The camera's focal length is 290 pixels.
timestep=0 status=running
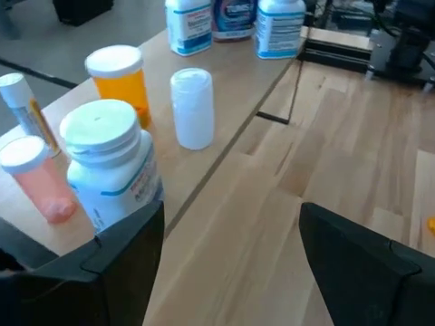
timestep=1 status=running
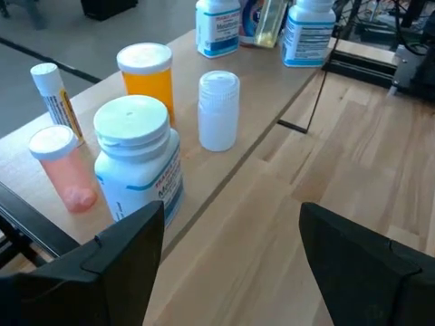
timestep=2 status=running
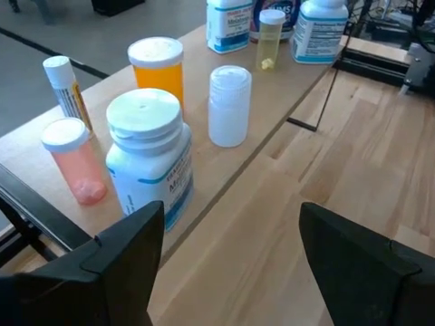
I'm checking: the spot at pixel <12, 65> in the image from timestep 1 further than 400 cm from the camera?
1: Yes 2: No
2: No
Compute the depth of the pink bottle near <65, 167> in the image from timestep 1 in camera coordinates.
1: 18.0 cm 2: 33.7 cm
1: 18.0 cm
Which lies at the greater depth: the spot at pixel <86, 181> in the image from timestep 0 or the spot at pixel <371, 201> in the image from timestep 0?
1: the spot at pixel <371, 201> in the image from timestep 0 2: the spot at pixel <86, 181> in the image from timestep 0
1: the spot at pixel <371, 201> in the image from timestep 0
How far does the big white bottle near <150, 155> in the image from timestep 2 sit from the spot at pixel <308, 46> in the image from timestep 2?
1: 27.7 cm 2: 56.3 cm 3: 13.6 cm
1: 27.7 cm
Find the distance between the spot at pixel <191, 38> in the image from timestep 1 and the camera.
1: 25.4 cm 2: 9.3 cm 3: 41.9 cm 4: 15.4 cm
3: 41.9 cm
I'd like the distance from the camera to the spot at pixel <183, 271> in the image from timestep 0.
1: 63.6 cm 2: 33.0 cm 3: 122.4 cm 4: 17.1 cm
2: 33.0 cm
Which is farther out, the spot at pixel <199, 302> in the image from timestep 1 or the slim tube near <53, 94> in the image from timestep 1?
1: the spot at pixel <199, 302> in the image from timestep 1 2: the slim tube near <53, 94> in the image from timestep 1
1: the spot at pixel <199, 302> in the image from timestep 1
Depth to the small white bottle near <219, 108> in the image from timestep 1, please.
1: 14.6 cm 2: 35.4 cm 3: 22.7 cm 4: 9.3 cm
3: 22.7 cm
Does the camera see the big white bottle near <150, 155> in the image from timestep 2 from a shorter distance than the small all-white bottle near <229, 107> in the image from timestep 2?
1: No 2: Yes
2: Yes
